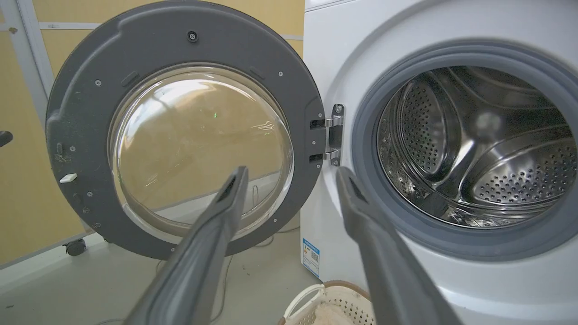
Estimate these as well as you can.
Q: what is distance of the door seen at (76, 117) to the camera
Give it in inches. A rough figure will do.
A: 12 in
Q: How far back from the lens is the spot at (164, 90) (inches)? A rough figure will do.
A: 13 in
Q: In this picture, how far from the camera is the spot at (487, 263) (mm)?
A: 330 mm
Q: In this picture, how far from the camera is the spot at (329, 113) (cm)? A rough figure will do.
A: 48 cm
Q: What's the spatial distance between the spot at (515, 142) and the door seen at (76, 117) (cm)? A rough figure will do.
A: 91 cm
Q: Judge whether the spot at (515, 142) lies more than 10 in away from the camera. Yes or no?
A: yes
